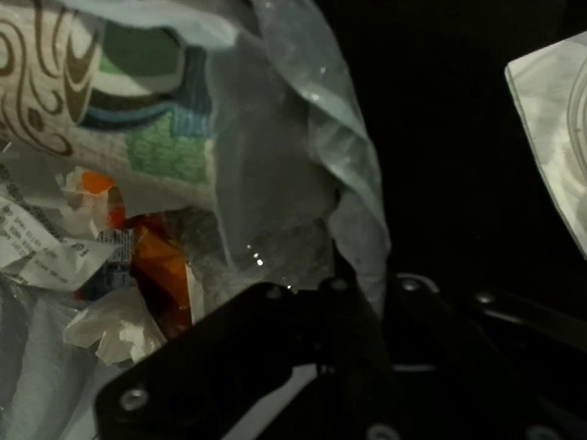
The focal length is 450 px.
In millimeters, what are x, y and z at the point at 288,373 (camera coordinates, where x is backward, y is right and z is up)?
(-123, -1, -42)

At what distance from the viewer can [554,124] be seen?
358 millimetres

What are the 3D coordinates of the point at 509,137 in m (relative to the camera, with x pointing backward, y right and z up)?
(-0.375, 0.174, 0.067)

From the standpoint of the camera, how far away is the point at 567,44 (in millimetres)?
340

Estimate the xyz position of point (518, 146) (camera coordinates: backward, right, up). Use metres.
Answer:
(-0.375, 0.181, 0.059)

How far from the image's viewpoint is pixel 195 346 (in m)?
0.098

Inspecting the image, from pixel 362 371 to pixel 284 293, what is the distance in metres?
0.039

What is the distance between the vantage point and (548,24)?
0.344 meters

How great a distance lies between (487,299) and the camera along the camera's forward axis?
0.400 ft

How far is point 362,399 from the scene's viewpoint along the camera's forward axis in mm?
77

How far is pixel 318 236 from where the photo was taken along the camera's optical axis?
165 mm

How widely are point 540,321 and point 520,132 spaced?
30.0 centimetres

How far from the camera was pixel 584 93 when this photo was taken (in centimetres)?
28.6

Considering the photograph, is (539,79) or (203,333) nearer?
(203,333)

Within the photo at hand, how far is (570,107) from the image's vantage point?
29.1 cm

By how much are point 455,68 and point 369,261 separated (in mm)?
292

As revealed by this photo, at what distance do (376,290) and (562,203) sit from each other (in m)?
0.298

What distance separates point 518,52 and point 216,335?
0.352m

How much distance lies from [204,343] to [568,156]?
0.358 metres
